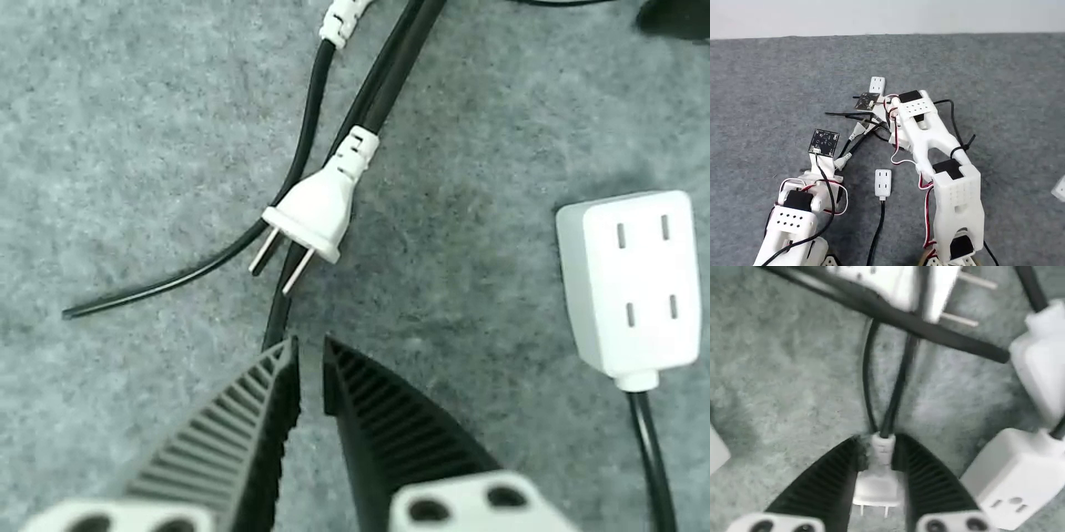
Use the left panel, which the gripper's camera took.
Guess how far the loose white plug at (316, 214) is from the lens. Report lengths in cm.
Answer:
12.1 cm
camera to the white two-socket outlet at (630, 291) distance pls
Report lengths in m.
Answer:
0.118 m
